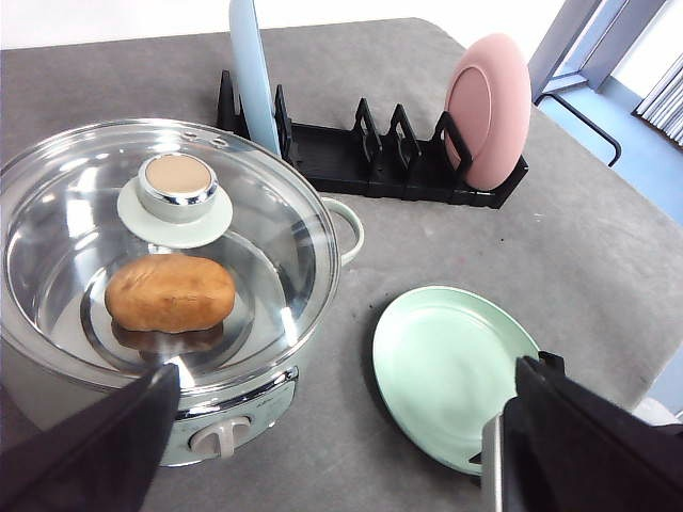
Prompt: Moving sideways, through which edge could the potato located at 162,292 leave the frame only after the longer trip: right or left?
Response: right

Prompt: A caption banner slides in from one edge of the photo. From which edge, top or bottom, must it come to cover the lid located at 67,240 before the knob located at 217,440?
Response: top

Prompt: If motion from the knob located at 217,440's position to the lid located at 67,240's position continued one more equal step, would it end up to the right or left of the lid located at 67,240?
Response: left

Prompt: Relative to the potato located at 162,292, is steering to the right a move toward or away from it?
Response: away from

Prompt: Were the photo reflected across its horizontal midline, where would the knob located at 217,440 end up, left or right?
Response: left

